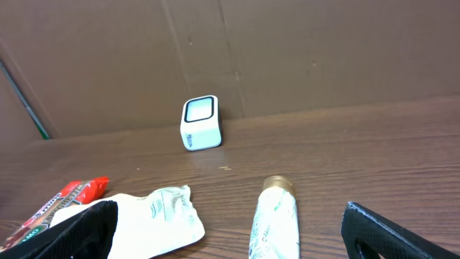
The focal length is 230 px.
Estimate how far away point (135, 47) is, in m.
0.656
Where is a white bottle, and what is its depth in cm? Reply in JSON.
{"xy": [274, 243], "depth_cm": 23.7}
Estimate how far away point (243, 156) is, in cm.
48.0
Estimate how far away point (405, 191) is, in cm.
31.2
